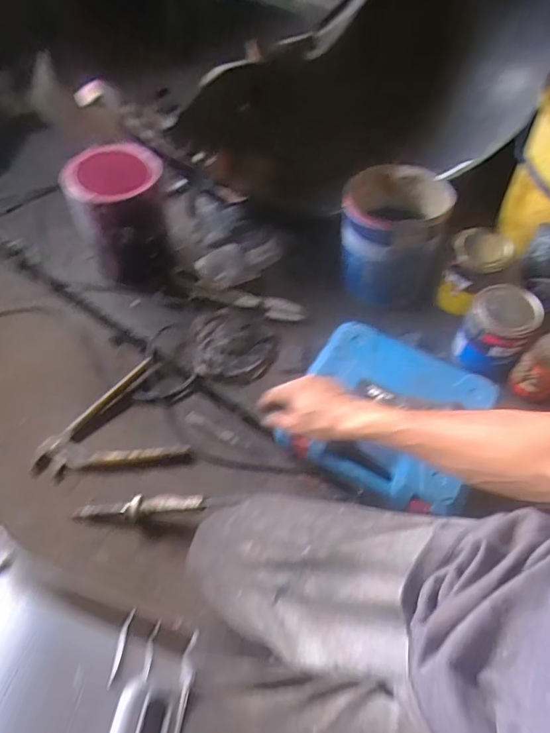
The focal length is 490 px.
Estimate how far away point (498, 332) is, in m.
0.76
